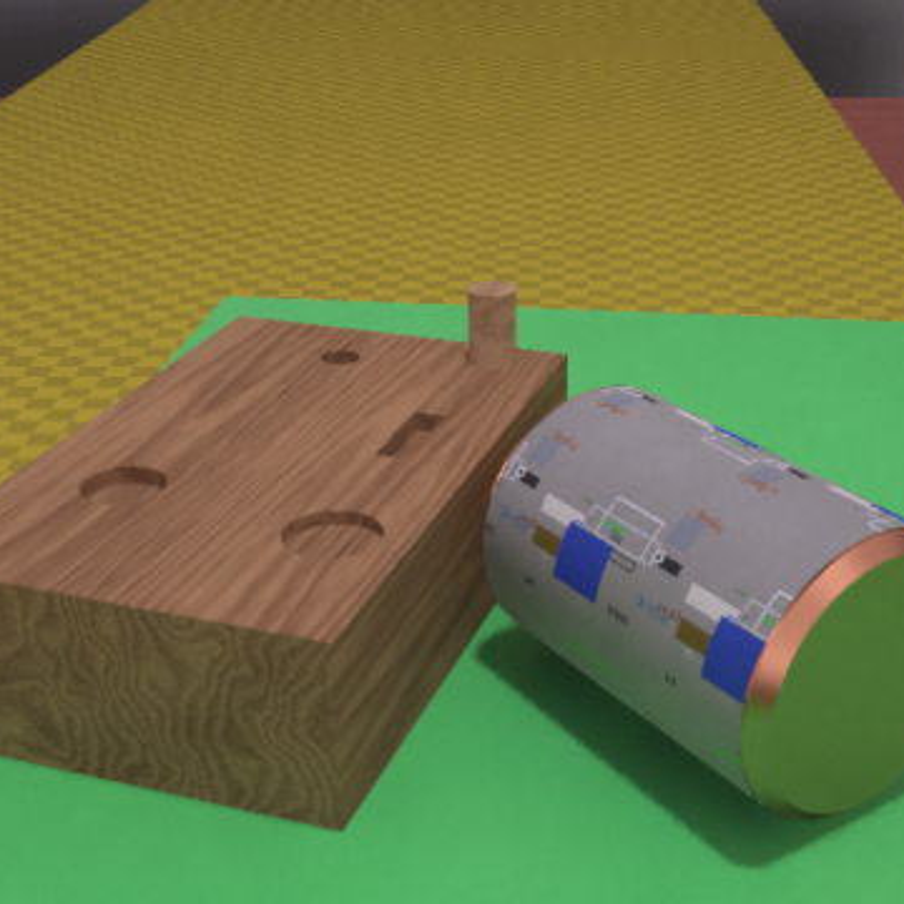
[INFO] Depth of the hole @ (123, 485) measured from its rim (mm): 5
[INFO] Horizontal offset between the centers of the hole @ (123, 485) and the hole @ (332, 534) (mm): 65
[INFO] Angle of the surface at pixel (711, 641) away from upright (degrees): 23
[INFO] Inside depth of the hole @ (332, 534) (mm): 4
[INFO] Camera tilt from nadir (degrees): 65
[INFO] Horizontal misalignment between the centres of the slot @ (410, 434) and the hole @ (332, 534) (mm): 62
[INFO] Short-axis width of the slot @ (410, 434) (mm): 9
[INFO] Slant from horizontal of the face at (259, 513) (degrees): 0
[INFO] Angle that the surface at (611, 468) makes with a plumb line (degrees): 59
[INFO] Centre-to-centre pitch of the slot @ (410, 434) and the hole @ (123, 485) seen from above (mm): 81
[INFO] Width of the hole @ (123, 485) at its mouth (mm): 23
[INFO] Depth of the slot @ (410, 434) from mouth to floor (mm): 6
